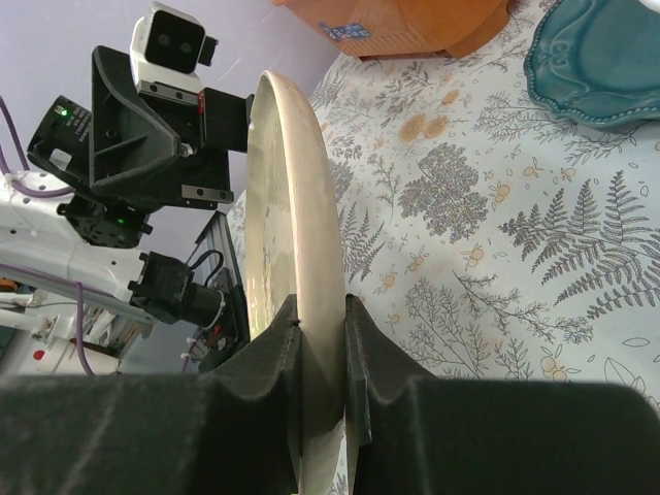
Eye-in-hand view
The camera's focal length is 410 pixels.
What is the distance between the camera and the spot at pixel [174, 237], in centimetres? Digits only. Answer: 90.4
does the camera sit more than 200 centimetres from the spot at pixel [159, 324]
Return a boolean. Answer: false
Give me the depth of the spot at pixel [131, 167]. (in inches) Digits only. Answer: 10.0
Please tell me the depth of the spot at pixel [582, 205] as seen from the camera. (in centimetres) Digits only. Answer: 28.3
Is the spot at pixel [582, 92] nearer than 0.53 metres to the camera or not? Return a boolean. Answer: true
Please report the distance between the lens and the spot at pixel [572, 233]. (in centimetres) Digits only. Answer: 27.9
